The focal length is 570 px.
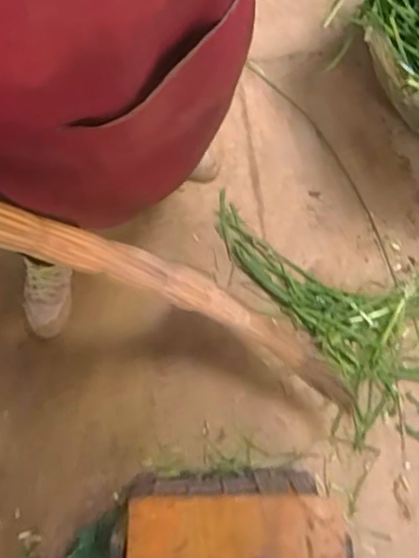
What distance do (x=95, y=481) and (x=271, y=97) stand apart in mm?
837

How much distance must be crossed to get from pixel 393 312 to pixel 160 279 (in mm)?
556

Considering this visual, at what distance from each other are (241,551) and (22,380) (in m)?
0.532

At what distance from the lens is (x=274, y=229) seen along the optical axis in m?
1.179

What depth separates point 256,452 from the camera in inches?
44.82

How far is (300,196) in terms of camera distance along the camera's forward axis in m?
1.186

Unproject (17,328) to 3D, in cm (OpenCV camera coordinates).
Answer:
(-37.9, 8.8, 116.4)

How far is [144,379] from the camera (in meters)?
1.140

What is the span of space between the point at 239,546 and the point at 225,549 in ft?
0.064

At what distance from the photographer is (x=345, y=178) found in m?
1.188

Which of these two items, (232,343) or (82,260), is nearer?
(82,260)

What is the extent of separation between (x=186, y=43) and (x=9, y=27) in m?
0.179

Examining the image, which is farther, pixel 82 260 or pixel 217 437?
pixel 217 437

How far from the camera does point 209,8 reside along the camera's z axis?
393 millimetres

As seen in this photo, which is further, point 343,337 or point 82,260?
point 343,337

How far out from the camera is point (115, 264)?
2.281ft

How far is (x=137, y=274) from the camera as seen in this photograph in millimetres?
737

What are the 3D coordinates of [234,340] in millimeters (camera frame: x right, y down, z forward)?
(48, 109, 1149)

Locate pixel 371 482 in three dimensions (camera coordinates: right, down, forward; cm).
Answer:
(29.3, 35.6, 113.1)

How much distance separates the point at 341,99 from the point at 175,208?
0.443 meters

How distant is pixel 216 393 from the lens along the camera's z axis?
44.64 inches
